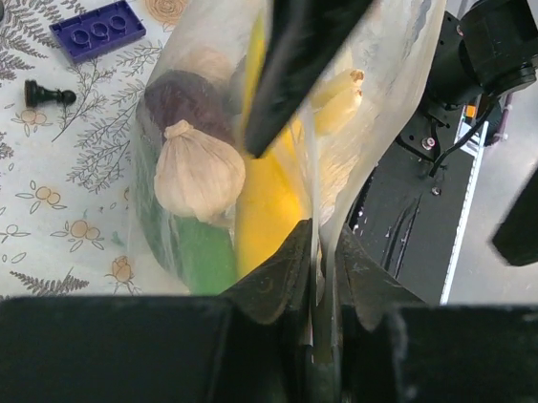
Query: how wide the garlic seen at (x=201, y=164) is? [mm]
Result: 45 mm or so.
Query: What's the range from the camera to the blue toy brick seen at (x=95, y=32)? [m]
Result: Roughly 0.331 m from the viewpoint.
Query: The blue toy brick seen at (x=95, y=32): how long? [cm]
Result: close to 6.4 cm
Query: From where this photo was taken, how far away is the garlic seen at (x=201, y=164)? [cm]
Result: I'd estimate 20.1 cm.
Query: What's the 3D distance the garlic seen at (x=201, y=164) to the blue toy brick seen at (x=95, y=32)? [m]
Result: Somewhere around 0.214 m.
